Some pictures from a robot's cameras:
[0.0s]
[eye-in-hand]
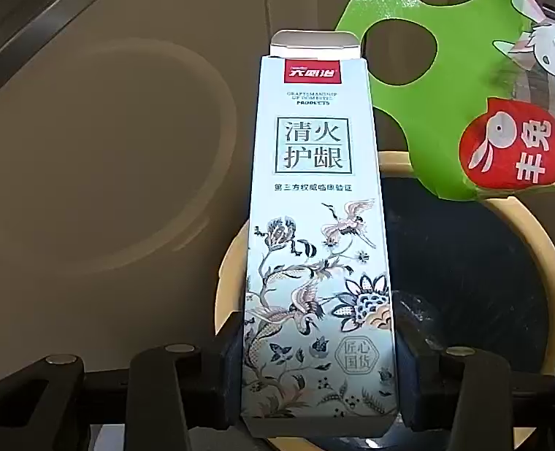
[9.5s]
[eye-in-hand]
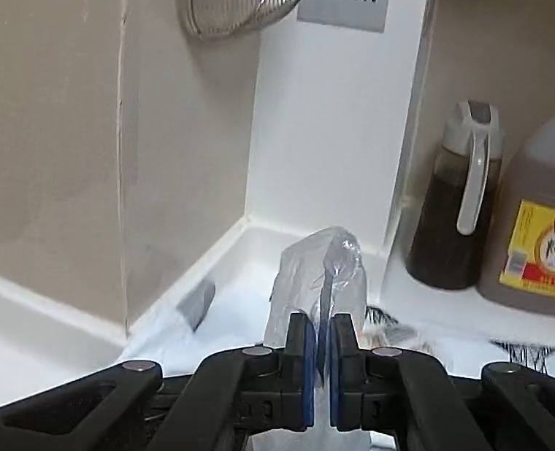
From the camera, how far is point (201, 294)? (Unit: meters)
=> It's roughly 0.441 m from the lens.
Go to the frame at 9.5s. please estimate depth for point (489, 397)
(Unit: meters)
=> 0.083 m or so.
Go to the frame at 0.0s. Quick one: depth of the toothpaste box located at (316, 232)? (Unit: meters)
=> Maybe 0.143 m.
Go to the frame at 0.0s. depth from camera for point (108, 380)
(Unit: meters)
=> I'd say 0.099 m.
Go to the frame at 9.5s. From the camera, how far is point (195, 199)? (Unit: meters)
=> It's about 0.443 m away.
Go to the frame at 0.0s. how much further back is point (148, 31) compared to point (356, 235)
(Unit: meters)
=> Around 0.127 m, I think.
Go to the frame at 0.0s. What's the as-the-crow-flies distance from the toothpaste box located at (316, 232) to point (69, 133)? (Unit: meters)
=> That's roughly 0.165 m.
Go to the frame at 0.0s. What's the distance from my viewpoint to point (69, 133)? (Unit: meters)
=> It's 0.254 m away.
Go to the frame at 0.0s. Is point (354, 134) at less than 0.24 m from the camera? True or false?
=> true
